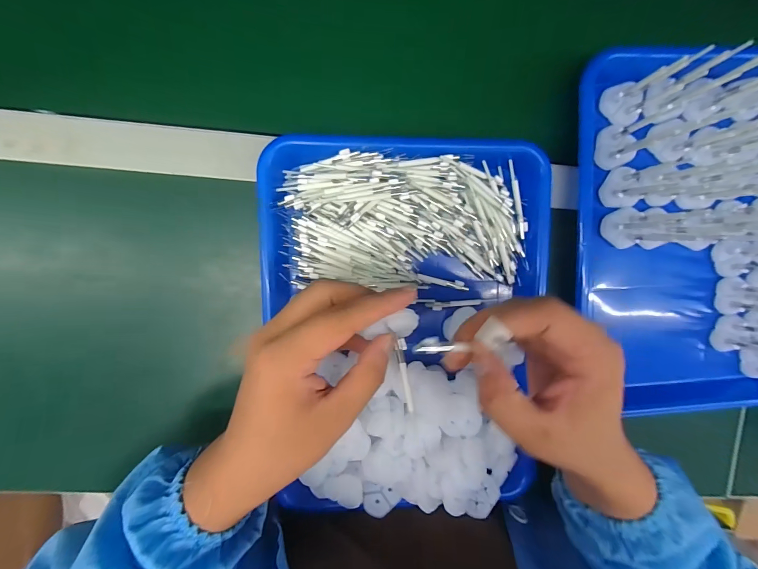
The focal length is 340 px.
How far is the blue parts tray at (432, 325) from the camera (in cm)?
30.3
